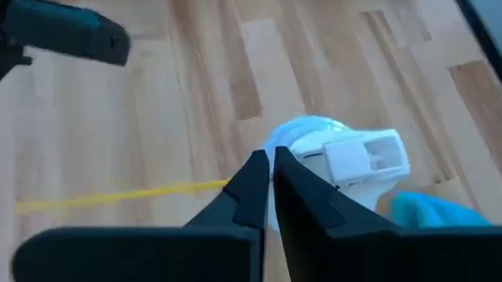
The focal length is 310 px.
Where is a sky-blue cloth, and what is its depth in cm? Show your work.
Location: (421, 211)
Opposite edges: (391, 210), (474, 210)
Size in the image = 474 − 391 = 83 px
Actual size ≈ 7.8 cm
Distance from the camera = focal length × actual size / size in the image = 310 × 7.8 / 83 = 29.1 cm
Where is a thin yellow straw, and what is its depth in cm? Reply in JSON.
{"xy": [27, 207], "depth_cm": 29.6}
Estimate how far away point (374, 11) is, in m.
0.37
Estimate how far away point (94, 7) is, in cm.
36.7
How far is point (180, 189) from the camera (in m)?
0.30
